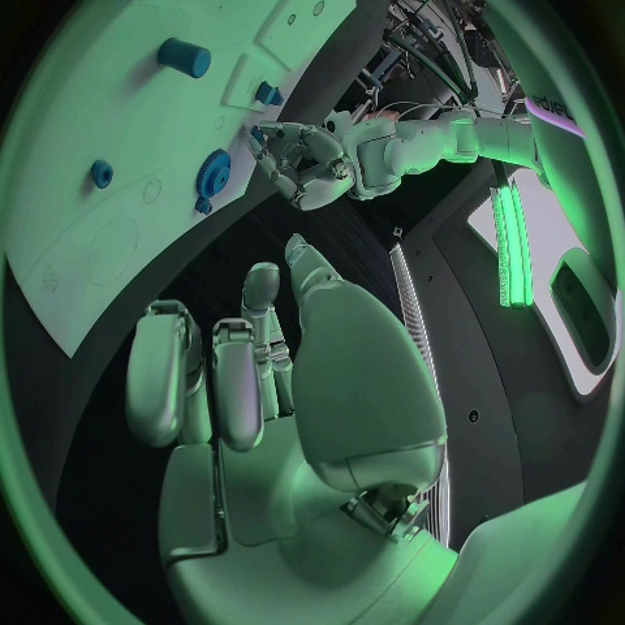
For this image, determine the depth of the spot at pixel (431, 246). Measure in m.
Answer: About 2.081 m from the camera.
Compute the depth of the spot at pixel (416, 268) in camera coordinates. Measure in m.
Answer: Maybe 2.198 m.
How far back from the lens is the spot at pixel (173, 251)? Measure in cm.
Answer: Roughly 23.2 cm from the viewpoint.
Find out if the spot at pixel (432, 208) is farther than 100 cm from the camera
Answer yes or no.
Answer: yes
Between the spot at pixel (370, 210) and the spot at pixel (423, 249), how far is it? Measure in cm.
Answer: approx 99.5 cm
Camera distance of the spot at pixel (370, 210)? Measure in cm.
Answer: Roughly 260.2 cm.
